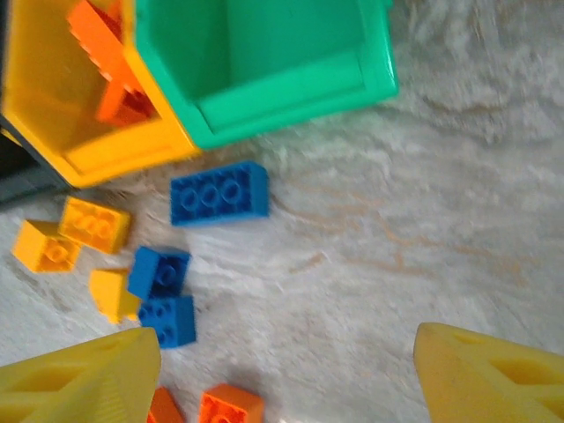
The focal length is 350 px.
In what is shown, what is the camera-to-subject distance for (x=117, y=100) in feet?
0.807

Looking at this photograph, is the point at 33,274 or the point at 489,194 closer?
the point at 489,194

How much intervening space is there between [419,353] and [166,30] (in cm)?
19.2

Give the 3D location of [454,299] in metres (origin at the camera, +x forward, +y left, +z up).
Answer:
(0.169, -0.084, -0.043)

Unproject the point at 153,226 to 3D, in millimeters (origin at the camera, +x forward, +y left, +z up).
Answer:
(263, 99, -12)

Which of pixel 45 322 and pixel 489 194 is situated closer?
pixel 489 194

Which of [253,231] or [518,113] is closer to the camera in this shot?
[518,113]

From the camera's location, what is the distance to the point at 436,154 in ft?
0.594

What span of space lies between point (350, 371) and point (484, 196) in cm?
11.5

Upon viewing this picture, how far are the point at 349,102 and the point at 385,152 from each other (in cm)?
3.7

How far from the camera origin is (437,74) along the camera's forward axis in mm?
186

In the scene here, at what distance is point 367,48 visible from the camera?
155 mm

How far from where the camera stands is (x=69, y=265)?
0.968 feet

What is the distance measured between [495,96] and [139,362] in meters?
0.193

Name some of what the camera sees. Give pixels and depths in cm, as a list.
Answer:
- table (423,220): 18.0 cm
- long blue brick (218,194): 21.2 cm

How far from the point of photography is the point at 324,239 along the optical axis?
20.2 centimetres

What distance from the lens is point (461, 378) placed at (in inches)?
2.79

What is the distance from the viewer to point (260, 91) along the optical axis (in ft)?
0.595
